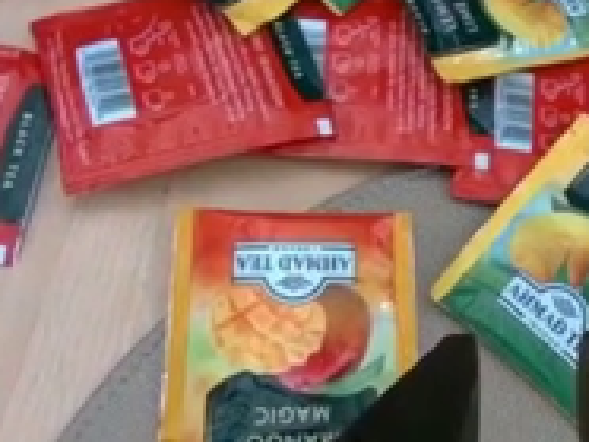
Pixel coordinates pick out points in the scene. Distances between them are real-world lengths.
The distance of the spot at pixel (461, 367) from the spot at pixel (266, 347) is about 0.131 m.
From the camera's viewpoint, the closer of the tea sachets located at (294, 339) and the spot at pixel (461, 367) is the spot at pixel (461, 367).
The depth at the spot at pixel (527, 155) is 0.244 m.
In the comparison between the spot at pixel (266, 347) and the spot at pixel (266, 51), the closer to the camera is the spot at pixel (266, 347).
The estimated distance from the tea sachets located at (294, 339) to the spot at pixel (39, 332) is 0.065 m.
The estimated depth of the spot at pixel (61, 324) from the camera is 0.226 m.
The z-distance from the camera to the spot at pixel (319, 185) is 0.245 m.
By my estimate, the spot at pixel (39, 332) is 0.225 m from the camera.
